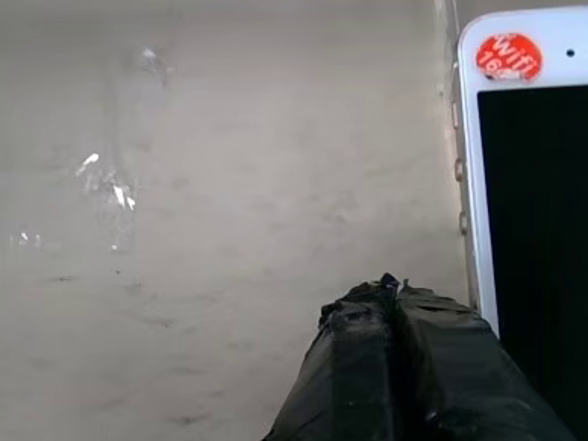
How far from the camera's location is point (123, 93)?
138 mm

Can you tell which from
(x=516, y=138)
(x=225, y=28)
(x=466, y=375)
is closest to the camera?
(x=466, y=375)

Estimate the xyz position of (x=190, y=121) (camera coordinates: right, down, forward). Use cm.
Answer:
(-2.2, -2.1, 13.2)

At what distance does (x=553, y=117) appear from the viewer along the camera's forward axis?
0.360 ft

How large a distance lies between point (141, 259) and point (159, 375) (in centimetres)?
2.4

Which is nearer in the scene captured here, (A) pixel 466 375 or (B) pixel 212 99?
(A) pixel 466 375

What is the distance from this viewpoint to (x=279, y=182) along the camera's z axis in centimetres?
12.3

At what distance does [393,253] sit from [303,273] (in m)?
0.018

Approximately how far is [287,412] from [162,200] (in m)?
0.072

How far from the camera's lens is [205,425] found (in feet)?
0.357

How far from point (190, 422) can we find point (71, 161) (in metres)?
0.063

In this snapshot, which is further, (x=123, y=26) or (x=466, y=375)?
(x=123, y=26)

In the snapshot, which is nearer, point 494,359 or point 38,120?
point 494,359

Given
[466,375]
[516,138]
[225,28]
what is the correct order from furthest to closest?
[225,28] → [516,138] → [466,375]

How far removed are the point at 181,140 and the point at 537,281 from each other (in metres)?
0.078

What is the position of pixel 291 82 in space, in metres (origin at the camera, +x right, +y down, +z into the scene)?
(0.000, -0.029, 0.130)

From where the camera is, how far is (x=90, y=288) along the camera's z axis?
0.123 metres

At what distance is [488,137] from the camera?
111 millimetres

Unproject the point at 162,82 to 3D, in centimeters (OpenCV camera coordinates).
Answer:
(-2.9, -3.0, 13.7)

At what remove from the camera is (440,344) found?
69mm

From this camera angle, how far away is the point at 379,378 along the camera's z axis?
6.5 cm

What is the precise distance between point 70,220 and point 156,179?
2.0 centimetres

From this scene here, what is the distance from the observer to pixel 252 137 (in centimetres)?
12.8
